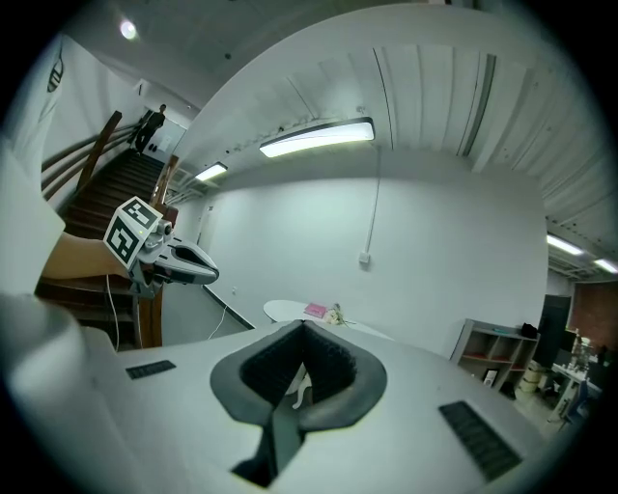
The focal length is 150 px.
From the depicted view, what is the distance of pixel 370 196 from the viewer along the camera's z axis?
1.324 meters

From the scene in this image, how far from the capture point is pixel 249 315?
70.86 inches

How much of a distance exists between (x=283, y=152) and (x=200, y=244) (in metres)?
2.995

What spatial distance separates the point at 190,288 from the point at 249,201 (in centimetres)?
209.4

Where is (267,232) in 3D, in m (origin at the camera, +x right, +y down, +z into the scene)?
(-0.538, -0.206, 1.901)

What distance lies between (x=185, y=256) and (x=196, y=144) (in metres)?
2.746

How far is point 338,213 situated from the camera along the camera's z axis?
57.33 inches

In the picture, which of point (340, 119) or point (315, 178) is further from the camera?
point (315, 178)

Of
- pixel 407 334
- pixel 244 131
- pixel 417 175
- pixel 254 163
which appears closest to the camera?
pixel 407 334

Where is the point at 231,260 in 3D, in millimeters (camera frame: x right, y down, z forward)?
(-1261, 207, 2223)

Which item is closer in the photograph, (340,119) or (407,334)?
(407,334)

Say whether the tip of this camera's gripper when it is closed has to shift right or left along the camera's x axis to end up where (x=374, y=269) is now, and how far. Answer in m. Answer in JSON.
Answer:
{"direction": "right", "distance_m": 0.581}

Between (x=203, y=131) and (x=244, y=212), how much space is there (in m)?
1.402

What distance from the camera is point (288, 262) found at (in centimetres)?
164.4

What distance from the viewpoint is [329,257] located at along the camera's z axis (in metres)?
1.416

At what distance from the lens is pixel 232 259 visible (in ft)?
7.253

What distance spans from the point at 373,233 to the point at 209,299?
2.795 meters

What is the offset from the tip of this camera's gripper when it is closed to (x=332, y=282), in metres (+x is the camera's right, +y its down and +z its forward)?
(0.240, 0.279, 1.249)

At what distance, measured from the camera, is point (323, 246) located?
146.9 centimetres

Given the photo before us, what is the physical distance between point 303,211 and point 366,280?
1.017m

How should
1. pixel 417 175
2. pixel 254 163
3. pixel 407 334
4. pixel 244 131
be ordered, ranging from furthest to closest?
pixel 254 163, pixel 244 131, pixel 417 175, pixel 407 334

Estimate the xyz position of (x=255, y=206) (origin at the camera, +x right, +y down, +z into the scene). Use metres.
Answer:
(-0.823, -0.633, 2.154)

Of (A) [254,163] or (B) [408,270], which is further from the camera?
(A) [254,163]

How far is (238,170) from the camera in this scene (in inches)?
101.08

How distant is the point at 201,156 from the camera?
210.0 centimetres

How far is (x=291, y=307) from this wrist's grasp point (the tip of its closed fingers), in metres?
1.194

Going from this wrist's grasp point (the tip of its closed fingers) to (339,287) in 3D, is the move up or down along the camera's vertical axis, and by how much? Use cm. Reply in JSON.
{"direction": "down", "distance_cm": 31.6}
